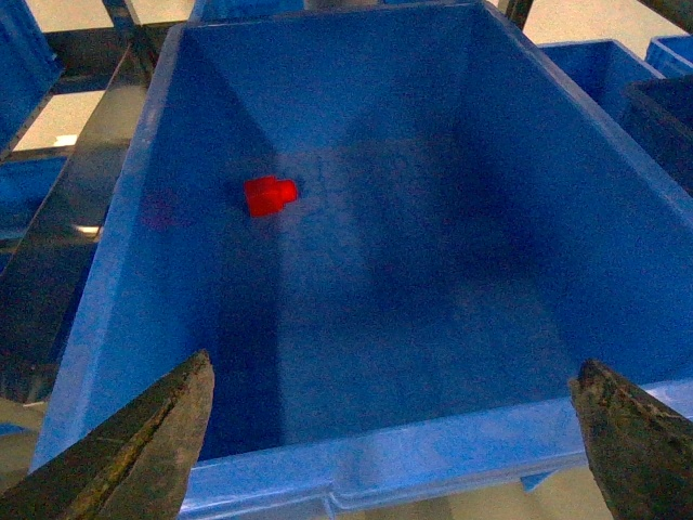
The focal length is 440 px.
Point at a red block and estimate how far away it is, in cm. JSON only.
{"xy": [269, 196], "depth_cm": 50.0}
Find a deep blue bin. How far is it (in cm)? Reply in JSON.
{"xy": [432, 455], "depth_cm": 16.4}
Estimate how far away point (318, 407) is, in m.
0.354
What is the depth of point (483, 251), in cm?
45.9
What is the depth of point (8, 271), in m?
0.392
